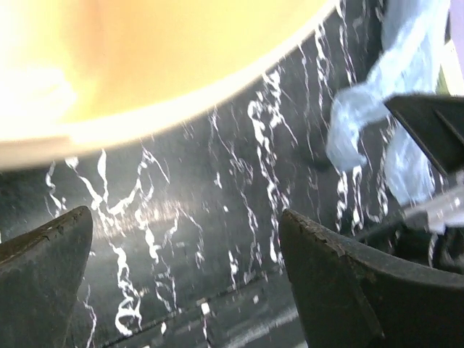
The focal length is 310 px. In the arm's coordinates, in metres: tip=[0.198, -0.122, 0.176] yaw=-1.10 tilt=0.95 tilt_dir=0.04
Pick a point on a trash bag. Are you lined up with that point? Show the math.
Trash bag: pixel (403, 74)
Going straight down, the gripper lands at: (95, 188)
Gap right in the image ≈ 0.410 m
Gap up in the image ≈ 0.150 m
Image right, in the arm's axes = (cos(yaw), sin(yaw)) = (cos(-1.10), sin(-1.10)) = (0.454, -0.891)
Image up, in the arm's axes = (-sin(yaw), cos(yaw)) = (0.891, 0.454)
Move = gap right × image right + gap up × image up = 0.410 × (0.454, -0.891) + 0.150 × (0.891, 0.454) = (0.320, -0.297) m
Goal = tip + move = (0.198, -0.122) + (0.320, -0.297) = (0.518, -0.419) m
Length of the move = √(0.320² + (-0.297)²) = 0.437 m
Lined up (within 0.02 m)? 0.437 ≥ 0.02, so no
